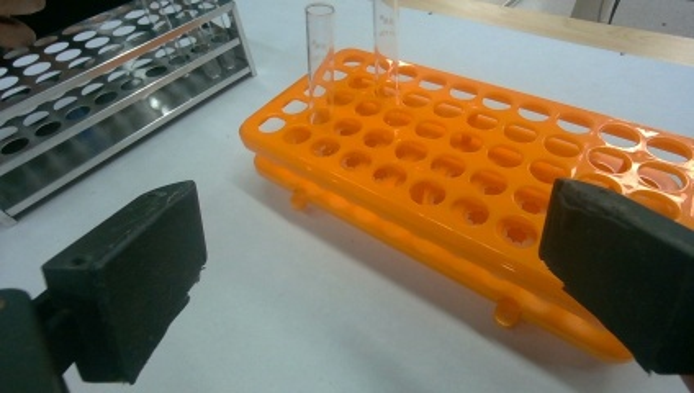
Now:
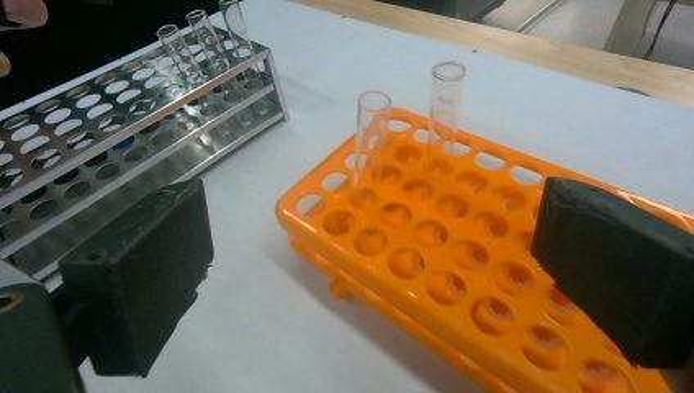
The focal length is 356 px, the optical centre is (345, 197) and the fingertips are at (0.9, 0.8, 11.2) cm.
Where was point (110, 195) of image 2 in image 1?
[77, 137]
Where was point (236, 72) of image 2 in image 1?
[202, 22]
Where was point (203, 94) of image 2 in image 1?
[171, 40]
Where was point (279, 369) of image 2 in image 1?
[245, 272]
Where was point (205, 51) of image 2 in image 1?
[173, 4]
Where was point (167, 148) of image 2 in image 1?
[136, 92]
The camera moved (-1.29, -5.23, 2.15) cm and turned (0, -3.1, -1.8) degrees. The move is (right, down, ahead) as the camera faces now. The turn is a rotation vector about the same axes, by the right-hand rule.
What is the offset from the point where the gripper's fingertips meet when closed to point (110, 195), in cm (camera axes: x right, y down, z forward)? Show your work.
Match in image 1: (77, 137)
Lens distortion: small
Corrected for the turn = (77, 137) rotated by (0, 3.1, 1.8) degrees = (108, 131)
Disparity in y = 131 − 195 = -64 px
Pixels from centre = 131 − 197 = -66 px
Depth = (focal length × move down − pixels from centre × move ahead) / disparity = (356 × (-5.23) − (-66) × 2.15) / (-64) = (-1861.88 − (-141.9)) / (-64) = -1719.98 / (-64) = 26.9 cm
Right of the camera ≈ -17.9 cm
Down from the camera ≈ -0.1 cm
Offset = (right, down, depth) − fingertips = (-17.9, -0.1, 26.9) − (0.9, 0.8, 11.2) = (-18.8, -0.9, 15.7) cm
Is that point where the fingertips would close? no
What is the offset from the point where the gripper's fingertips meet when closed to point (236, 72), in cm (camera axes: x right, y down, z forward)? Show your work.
Match in image 1: (202, 22)
Lens distortion: small
Corrected for the turn = (202, 22) rotated by (0, 3.1, 1.8) degrees = (229, 21)
Disparity in y = 21 − 72 = -51 px
Pixels from centre = 21 − 197 = -176 px
Depth = (focal length × move down − pixels from centre × move ahead) / disparity = (356 × (-5.23) − (-176) × 2.15) / (-51) = (-1861.88 − (-378.4)) / (-51) = -1483.48 / (-51) = 29.1 cm
Right of the camera = (x − centre x) × depth / focal length = (236 − 345) × 29.1 / 356 = -8.9 cm
Down from the camera = (y − centre y) × depth / focal length = (72 − 197) × 29.1 / 356 = -10.2 cm
Offset = (right, down, depth) − fingertips = (-8.9, -10.2, 29.1) − (0.9, 0.8, 11.2) = (-9.8, -11.0, 17.9) cm
Is that point where the fingertips would close? no
